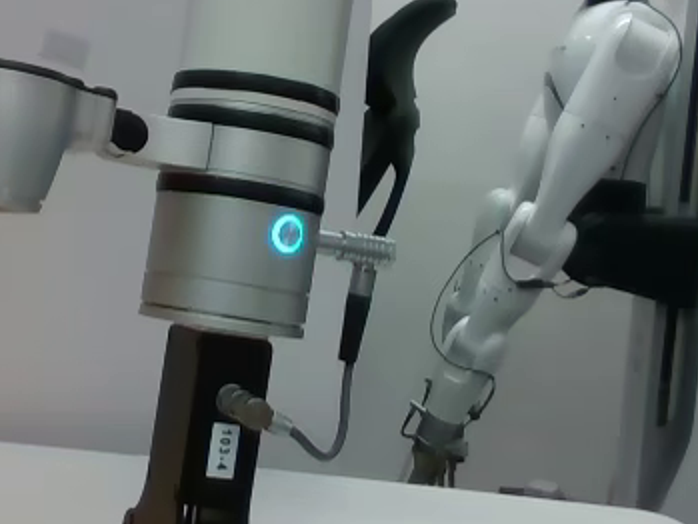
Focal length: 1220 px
<question>Let me know the depth of the spot at (551, 305). Use centimeters.</question>
<answer>250.5 cm</answer>
<question>Find the distance between the spot at (603, 301) and the camera. Use centimeters.</question>
<answer>250.2 cm</answer>
<question>Please tell me the depth of the spot at (243, 7) as seen from the camera. Use centimeters.</question>
<answer>42.0 cm</answer>
